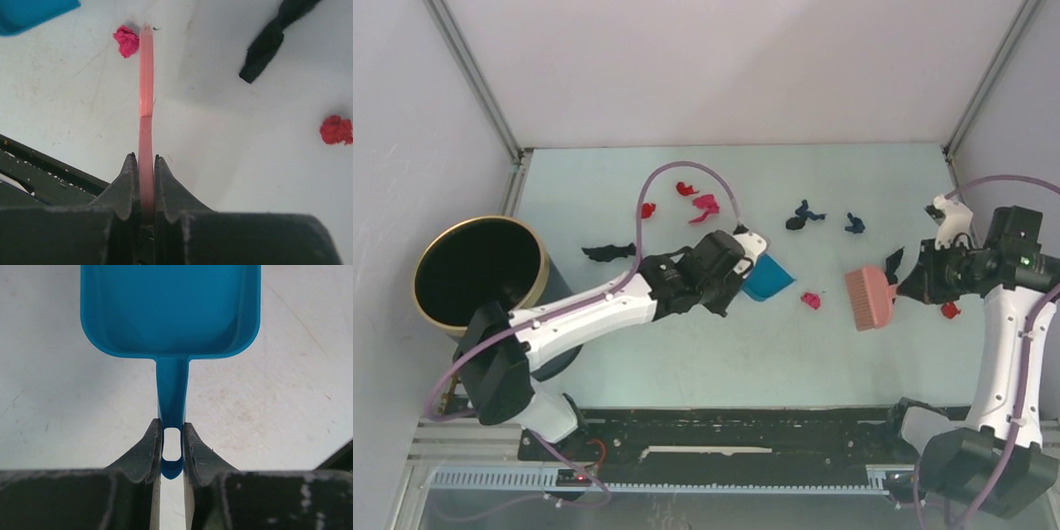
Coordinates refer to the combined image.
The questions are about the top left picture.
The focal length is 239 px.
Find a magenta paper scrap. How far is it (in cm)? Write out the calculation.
Location: (126, 40)
Edge pixels: (115, 31), (136, 51)
Span in pixels = sqrt((136 - 115)^2 + (51 - 31)^2) = 29 px
True span ≈ 3.9 cm
Depth = focal length * true span / span in pixels = 239 * 3.9 / 29 = 32.1 cm
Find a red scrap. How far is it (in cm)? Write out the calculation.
Location: (337, 130)
Edge pixels: (337, 115), (337, 143)
Span in pixels = 143 - 115 = 28 px
True span ≈ 3.4 cm
Depth = focal length * true span / span in pixels = 239 * 3.4 / 28 = 29.0 cm
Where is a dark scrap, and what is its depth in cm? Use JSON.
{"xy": [271, 38], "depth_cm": 28.6}
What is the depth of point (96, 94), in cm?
37.6
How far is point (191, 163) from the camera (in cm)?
35.3
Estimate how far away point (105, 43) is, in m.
0.358
